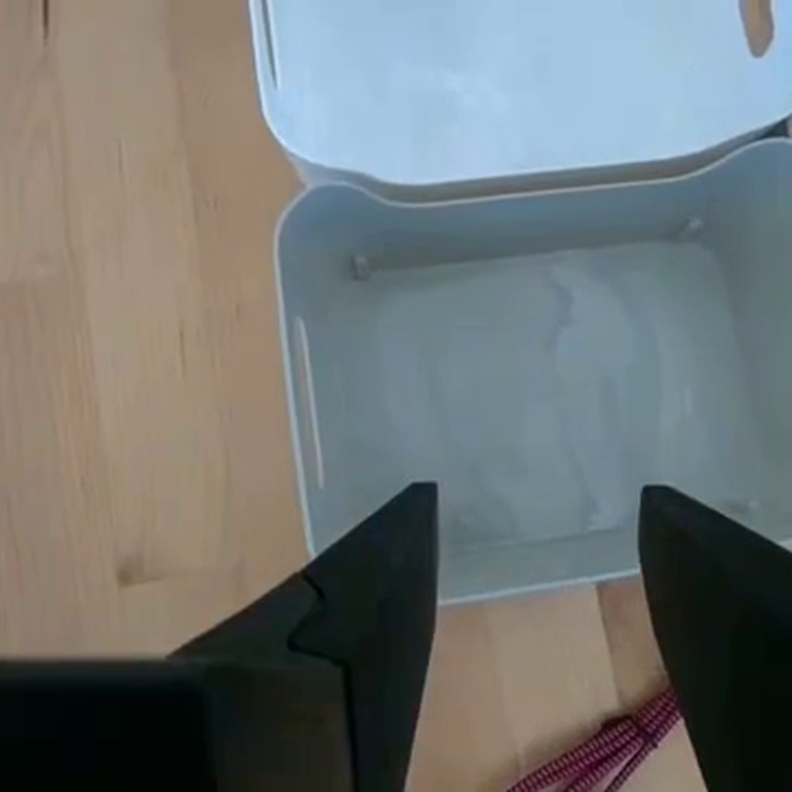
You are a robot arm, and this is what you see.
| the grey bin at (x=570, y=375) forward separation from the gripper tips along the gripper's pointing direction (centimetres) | 20 |
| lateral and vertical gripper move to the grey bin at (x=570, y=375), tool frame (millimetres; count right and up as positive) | 30, -45 |
